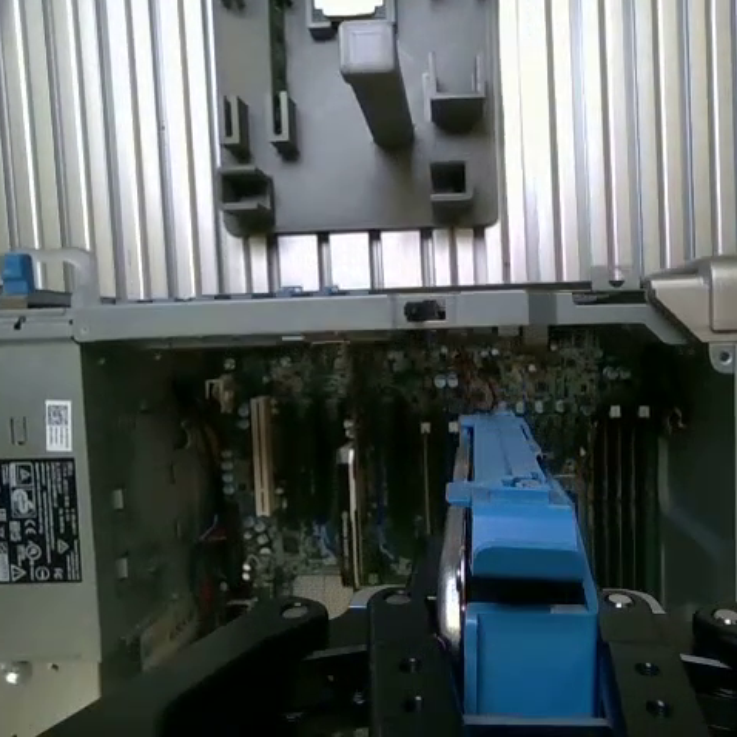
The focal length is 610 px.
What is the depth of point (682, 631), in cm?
11.2
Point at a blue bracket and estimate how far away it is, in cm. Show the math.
Location: (529, 652)
Edges: (469, 570), (587, 561)
Span in the image = √((587 − 469)² + (570 − 561)²) = 118 px
Real span ≈ 2.0 cm
Distance from the camera = focal length × real span ÷ span in the image = 610 × 2.0 ÷ 118 = 10.3 cm
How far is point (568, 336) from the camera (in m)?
0.446
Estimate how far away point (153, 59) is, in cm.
45.4
